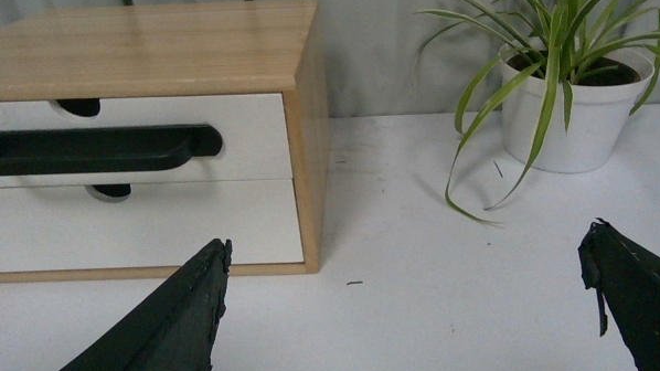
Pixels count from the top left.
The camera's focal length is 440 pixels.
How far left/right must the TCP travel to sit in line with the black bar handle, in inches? 6.5 to the left
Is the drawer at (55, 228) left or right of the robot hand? left
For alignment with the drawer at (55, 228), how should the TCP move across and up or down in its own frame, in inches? 10.7 to the left, then 7.4 down
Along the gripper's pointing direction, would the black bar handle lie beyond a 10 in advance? nope
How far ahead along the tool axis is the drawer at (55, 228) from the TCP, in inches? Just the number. 8.6
